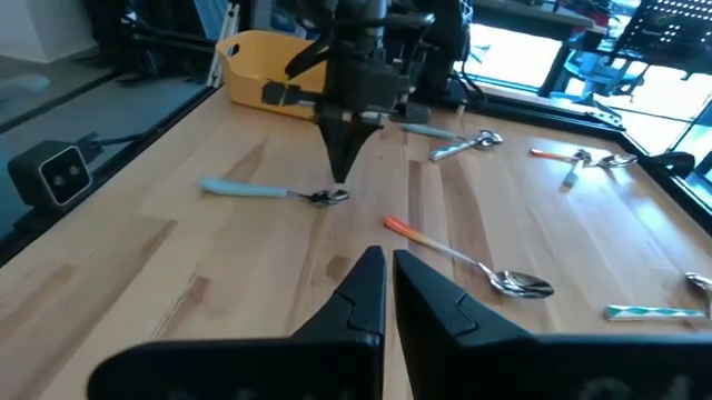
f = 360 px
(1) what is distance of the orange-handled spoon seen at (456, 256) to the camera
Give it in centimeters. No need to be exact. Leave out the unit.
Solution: 36
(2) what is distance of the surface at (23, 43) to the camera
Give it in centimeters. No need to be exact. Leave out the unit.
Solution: 228
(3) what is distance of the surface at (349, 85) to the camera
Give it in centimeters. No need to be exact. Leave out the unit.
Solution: 33
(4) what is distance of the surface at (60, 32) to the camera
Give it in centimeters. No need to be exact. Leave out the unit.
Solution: 238
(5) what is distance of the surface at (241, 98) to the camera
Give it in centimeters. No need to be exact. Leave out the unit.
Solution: 54
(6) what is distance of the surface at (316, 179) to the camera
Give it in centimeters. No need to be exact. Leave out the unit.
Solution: 43
